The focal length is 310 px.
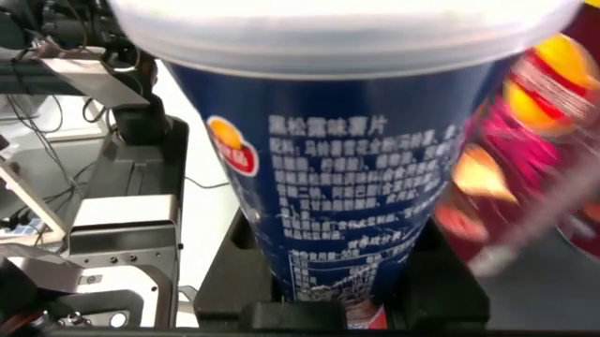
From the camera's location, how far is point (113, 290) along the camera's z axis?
366mm

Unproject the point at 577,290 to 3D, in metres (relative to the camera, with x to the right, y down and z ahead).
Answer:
(0.218, 0.097, 0.243)

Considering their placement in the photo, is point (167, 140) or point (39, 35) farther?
point (167, 140)

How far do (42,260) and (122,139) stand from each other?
0.229 meters

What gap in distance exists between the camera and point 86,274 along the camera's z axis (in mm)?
376

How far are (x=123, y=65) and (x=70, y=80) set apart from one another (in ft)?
0.247

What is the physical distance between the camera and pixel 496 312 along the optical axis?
225mm

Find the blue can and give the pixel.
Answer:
[347, 187]

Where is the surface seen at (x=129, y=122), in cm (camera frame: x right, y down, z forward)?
(-26.3, -7.1, 47.4)

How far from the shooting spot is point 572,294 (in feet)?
0.788

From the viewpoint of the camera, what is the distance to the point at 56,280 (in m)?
0.339

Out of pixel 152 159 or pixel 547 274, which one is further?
pixel 152 159

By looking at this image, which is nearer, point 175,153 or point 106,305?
point 106,305

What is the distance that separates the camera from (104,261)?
0.402 m

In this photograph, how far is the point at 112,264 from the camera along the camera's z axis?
40.0cm

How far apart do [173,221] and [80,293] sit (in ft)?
0.438

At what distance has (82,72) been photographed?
408mm

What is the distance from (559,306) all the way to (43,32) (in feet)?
1.966
